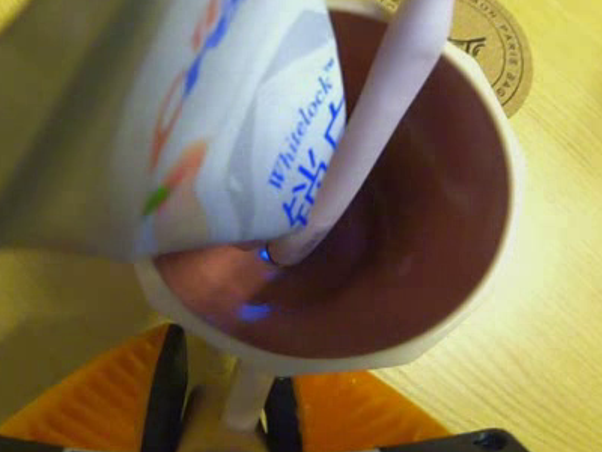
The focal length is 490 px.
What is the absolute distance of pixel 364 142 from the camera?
0.085m

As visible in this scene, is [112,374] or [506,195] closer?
[506,195]

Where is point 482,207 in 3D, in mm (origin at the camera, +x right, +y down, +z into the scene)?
(37, -3, 94)

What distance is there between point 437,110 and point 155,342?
107 mm

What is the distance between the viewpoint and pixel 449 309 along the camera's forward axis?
0.086 m

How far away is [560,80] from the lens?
0.211 metres

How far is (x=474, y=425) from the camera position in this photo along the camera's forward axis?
0.188 metres

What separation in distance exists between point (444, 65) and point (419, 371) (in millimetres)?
145

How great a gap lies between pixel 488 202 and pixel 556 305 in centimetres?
14.0

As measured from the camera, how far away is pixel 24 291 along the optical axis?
0.173 metres

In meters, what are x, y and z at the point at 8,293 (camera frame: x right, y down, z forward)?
(-0.117, 0.038, 0.172)

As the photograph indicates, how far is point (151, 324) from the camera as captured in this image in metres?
0.178

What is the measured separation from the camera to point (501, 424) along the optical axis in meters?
0.188

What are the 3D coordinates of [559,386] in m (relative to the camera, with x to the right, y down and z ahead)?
(0.122, 0.092, 0.193)

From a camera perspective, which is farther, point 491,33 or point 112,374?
point 491,33

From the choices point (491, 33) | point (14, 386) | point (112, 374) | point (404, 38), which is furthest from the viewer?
point (491, 33)

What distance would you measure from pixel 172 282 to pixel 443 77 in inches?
2.73

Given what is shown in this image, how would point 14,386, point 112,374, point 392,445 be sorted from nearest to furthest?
1. point 392,445
2. point 112,374
3. point 14,386

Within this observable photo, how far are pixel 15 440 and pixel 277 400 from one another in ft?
0.195

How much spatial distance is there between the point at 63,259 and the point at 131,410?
99 millimetres

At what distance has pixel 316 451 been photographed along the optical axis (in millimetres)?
89

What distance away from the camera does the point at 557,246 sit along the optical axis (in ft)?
0.658

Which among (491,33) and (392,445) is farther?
(491,33)
